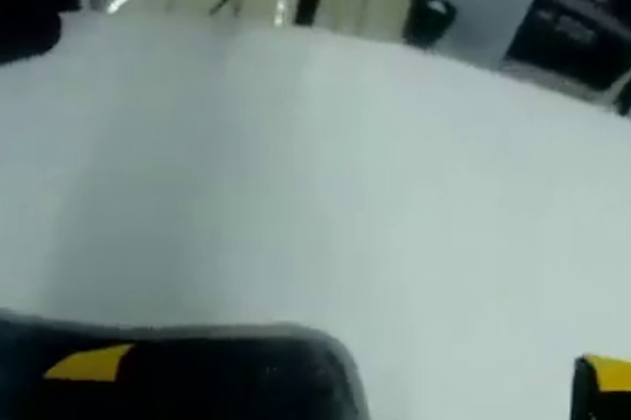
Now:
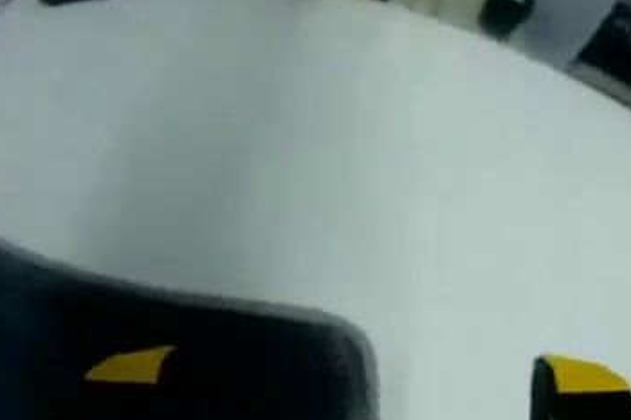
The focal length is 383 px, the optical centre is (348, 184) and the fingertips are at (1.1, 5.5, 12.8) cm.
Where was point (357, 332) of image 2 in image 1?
[333, 342]
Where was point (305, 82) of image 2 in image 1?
[245, 114]
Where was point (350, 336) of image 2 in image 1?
[327, 346]
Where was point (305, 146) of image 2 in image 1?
[253, 175]
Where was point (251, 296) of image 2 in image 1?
[221, 321]
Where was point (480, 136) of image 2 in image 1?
[421, 142]
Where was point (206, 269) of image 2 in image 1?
[173, 301]
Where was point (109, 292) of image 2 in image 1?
[81, 338]
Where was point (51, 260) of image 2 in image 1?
[23, 314]
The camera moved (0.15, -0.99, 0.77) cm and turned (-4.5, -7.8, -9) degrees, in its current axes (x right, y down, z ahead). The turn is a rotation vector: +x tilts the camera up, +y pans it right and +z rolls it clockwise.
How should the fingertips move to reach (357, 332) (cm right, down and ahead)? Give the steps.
In image 1: (333, 342)
Lens distortion: small
With the camera's turn undone = (333, 342) rotated by (4.5, 7.8, 9) degrees = (363, 308)
Disparity in y = 308 − 332 = -24 px
Pixels from centre = 308 − 184 = 124 px
Depth = (focal length × move down − pixels from centre × move ahead) / disparity = (383 × (-0.99) − 124 × 0.77) / (-24) = (-379.17 − 95.48) / (-24) = -474.65 / (-24) = 19.8 cm
Right of the camera ≈ 0.5 cm
Down from the camera ≈ 8.1 cm
From the fingertips = (right, down, depth) − fingertips = (0.5, 8.1, 19.8) − (1.1, 5.5, 12.8) = (-0.6, 2.6, 7.0) cm
If I closed now, would that point be between the fingertips? no
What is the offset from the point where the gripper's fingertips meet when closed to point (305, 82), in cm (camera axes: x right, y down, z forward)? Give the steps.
In image 1: (245, 114)
Lens distortion: small
With the camera's turn undone = (245, 114) rotated by (4.5, 7.8, 9) degrees = (312, 73)
Disparity in y = 73 − 82 = -9 px, too small to triangulate
Depth ≈ 28.1 cm
Right of the camera ≈ -3.2 cm
Down from the camera ≈ -7.8 cm
From the fingertips = (right, down, depth) − fingertips = (-3.2, -7.8, 28.1) − (1.1, 5.5, 12.8) = (-4.3, -13.3, 15.3) cm
If I closed now, would that point be between the fingertips? no
